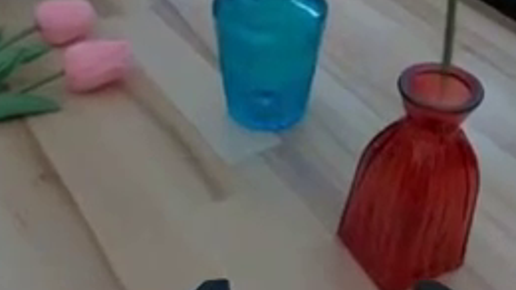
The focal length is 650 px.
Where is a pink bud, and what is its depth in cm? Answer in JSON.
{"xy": [94, 60], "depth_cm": 44.1}
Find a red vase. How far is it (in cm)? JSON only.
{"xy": [415, 183], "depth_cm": 29.2}
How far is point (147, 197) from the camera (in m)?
0.379
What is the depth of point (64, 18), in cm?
48.0
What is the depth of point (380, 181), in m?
0.299
